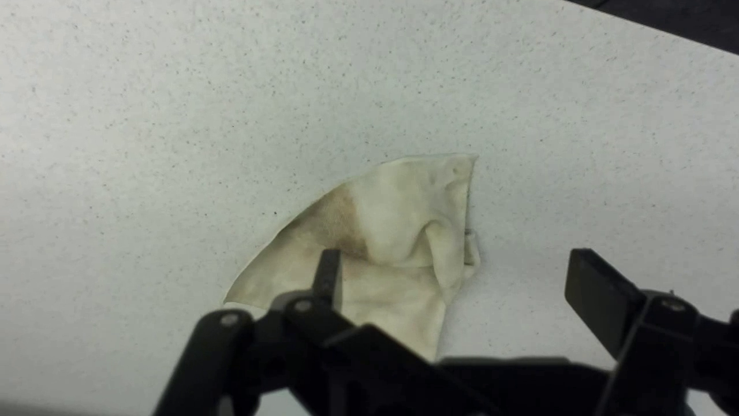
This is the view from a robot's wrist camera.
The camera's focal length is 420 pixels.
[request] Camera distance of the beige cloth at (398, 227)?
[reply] 40.9 cm or so.
